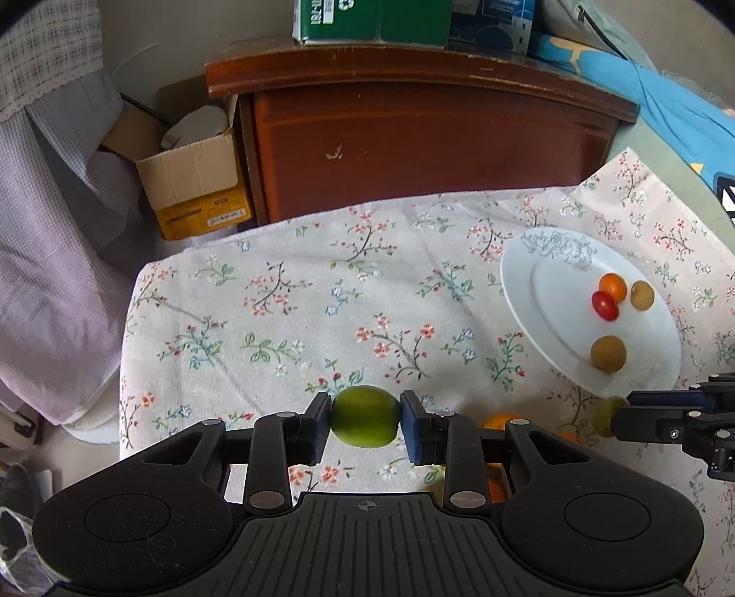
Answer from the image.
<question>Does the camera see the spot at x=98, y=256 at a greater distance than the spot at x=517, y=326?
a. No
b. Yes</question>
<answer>b</answer>
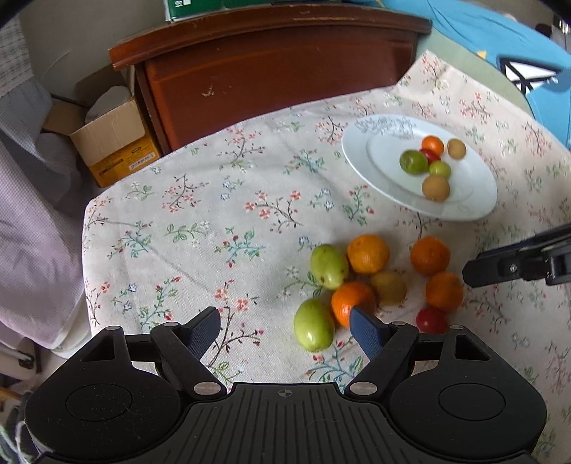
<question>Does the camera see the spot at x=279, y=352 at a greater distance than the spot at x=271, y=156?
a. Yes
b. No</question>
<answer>b</answer>
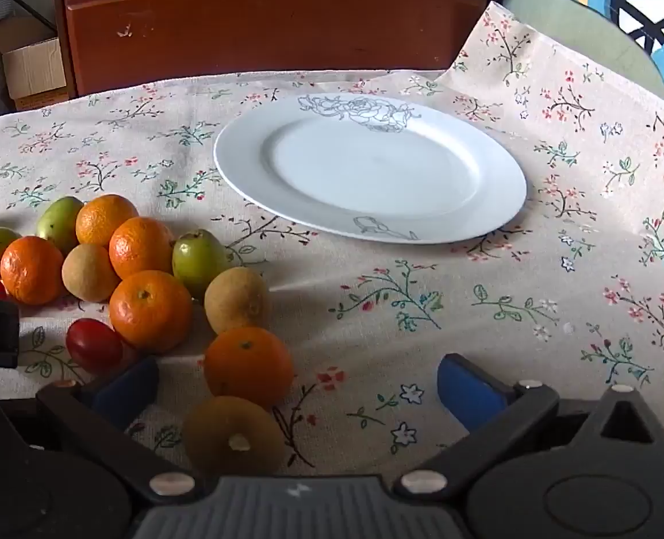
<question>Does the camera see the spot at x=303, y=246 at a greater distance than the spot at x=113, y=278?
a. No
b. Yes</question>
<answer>b</answer>
